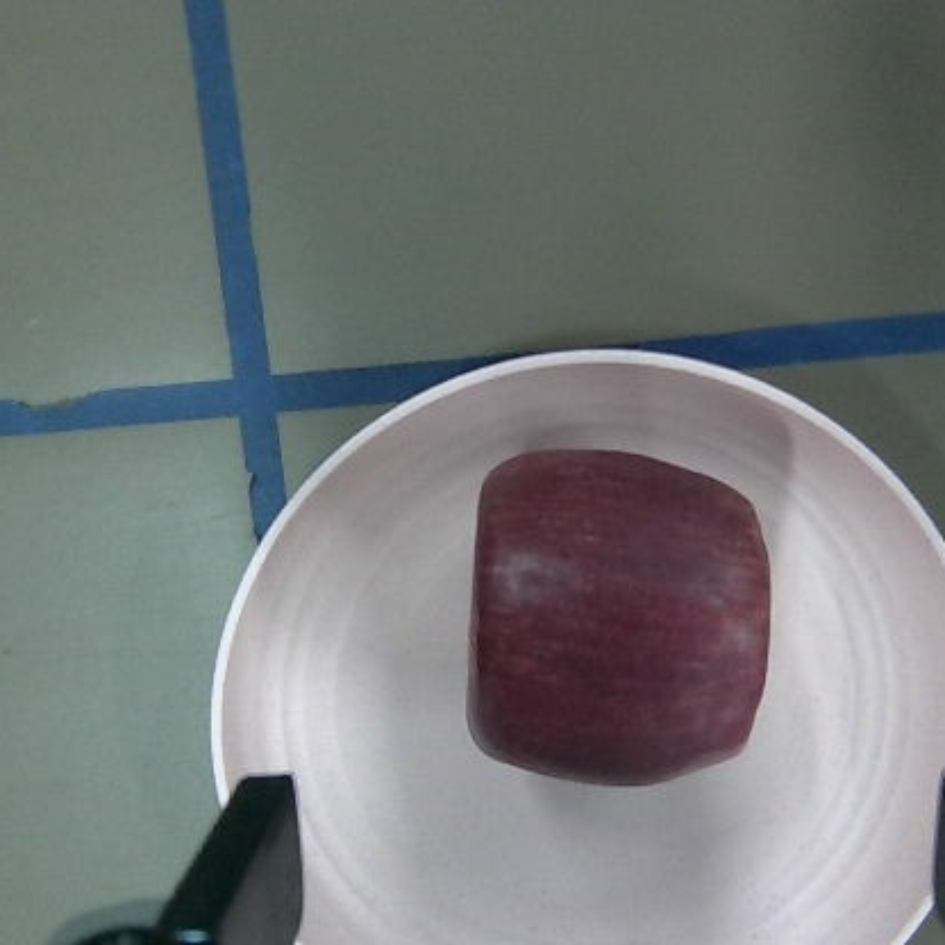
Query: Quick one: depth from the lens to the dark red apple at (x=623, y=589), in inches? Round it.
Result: 8 inches.
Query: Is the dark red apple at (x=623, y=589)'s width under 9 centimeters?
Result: Yep.
